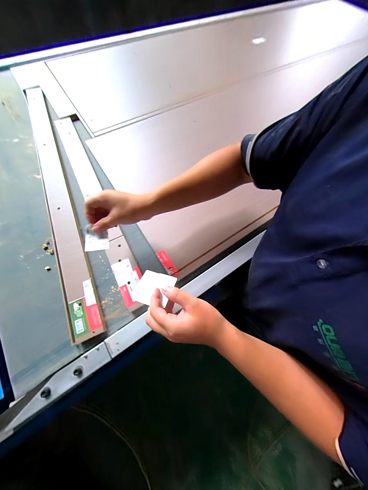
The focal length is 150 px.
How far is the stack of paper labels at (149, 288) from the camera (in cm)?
29.4
